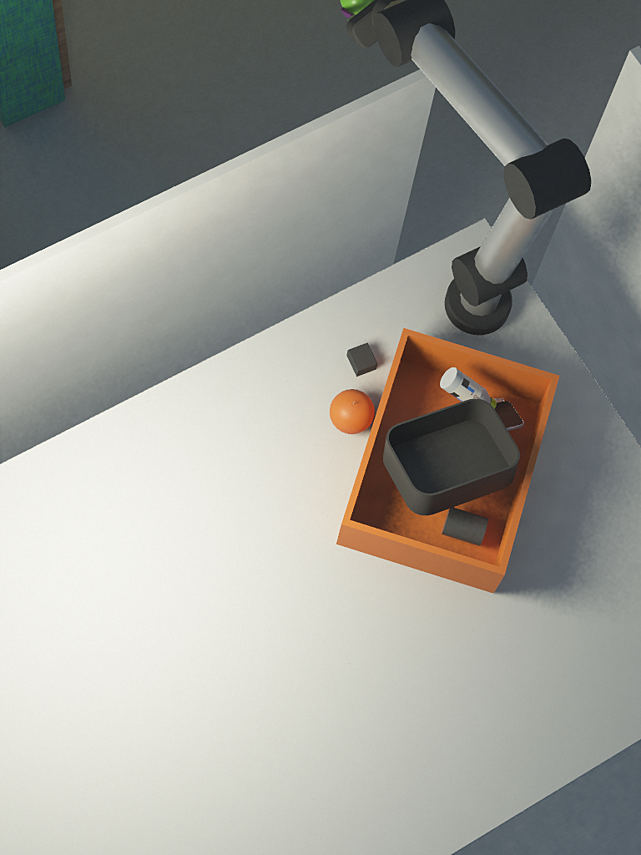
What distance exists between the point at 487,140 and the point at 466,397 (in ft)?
1.738

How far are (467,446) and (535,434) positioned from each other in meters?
0.126

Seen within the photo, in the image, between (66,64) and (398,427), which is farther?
(66,64)

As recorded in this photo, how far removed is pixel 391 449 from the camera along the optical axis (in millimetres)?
3049

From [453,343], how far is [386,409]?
0.605 feet

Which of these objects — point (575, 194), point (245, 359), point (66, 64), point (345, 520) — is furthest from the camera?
point (66, 64)

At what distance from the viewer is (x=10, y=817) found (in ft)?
9.649

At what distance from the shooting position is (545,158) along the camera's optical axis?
2.751 meters

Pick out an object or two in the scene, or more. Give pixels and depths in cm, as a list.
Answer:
- bin [450, 457]: 312.5 cm
- cylinder [465, 526]: 312.5 cm

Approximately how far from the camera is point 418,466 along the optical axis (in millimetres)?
3110

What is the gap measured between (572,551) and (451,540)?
8.80 inches

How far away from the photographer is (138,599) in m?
3.092

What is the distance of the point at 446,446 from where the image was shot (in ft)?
10.296

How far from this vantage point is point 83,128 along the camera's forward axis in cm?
446.1

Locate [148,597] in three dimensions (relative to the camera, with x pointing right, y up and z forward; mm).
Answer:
(-307, -304, 3095)

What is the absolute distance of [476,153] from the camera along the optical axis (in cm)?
451.4

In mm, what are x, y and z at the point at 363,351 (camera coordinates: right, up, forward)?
(81, 144, 3265)
